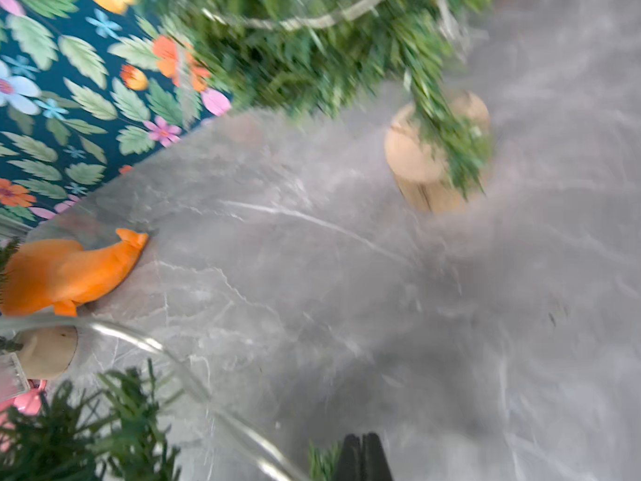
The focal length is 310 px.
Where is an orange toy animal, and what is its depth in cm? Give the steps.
Pixel: (57, 274)
Edges: (68, 240), (78, 305)
Apparent size = √((78 - 68)² + (305 - 240)²) = 66 px
Real size ≈ 9.9 cm
Depth = focal length × real size / apparent size = 310 × 9.9 / 66 = 46.5 cm
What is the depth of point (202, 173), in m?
0.508
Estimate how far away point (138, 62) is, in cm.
48.2
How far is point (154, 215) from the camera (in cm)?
53.0
